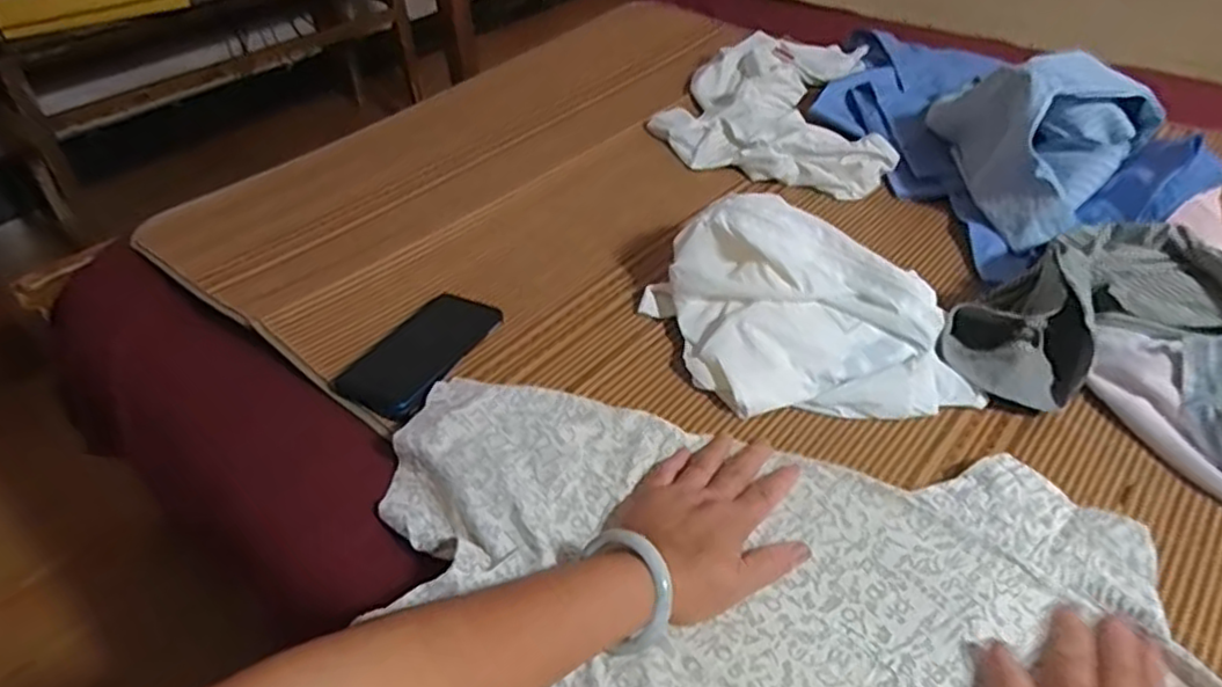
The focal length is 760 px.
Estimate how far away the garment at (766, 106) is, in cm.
106.4
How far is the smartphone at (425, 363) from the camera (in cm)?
71.2
